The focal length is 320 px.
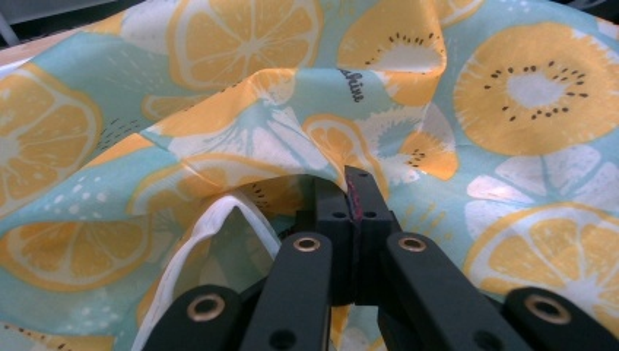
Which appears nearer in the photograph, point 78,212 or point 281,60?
point 78,212

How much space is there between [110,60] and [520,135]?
0.566 ft

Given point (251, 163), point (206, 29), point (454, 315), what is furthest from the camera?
point (206, 29)

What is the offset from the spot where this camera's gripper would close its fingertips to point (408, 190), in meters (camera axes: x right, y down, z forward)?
(0.031, -0.001, 0.017)

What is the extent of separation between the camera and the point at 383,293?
79mm

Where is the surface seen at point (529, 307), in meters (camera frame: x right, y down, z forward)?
(0.039, 0.023, 0.056)

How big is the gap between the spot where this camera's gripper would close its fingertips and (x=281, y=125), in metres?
0.033

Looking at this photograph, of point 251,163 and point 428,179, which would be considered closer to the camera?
point 251,163

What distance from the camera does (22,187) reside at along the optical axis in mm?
123

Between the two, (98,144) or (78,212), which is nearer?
(78,212)

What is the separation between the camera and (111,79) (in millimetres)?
127

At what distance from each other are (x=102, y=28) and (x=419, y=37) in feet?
0.421

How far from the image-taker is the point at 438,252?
69 millimetres

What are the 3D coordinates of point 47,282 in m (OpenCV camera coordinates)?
(-0.097, 0.039, 0.116)

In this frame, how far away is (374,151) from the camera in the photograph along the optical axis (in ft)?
0.446

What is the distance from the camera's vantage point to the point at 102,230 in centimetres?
11.4

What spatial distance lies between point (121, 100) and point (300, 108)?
80mm

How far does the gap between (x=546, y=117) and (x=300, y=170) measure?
0.362 ft

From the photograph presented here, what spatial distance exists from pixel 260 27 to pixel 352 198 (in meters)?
0.087

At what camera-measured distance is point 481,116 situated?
0.145 m

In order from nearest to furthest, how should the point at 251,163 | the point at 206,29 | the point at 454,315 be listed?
the point at 454,315 < the point at 251,163 < the point at 206,29

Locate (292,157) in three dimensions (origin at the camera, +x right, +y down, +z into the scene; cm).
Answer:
(-0.5, -0.5, 9.4)

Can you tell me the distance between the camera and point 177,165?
3.63 inches

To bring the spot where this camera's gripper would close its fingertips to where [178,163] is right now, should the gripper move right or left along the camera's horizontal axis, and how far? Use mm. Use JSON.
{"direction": "left", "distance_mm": 48}

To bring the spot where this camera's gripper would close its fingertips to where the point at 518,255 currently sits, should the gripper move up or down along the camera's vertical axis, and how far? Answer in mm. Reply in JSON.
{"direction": "down", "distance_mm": 19}

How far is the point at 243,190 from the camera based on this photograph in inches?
3.94

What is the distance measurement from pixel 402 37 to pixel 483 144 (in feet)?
0.200
